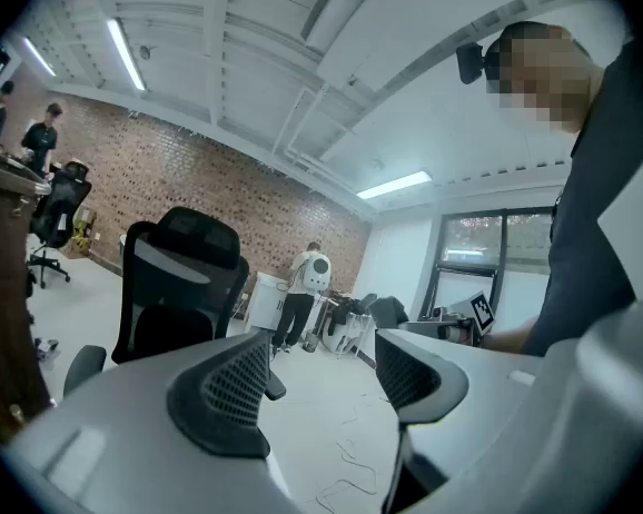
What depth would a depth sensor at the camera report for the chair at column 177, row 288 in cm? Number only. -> 54
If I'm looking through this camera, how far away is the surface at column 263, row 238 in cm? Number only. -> 259
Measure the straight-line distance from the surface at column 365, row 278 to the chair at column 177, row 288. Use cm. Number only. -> 304
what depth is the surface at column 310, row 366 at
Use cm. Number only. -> 192
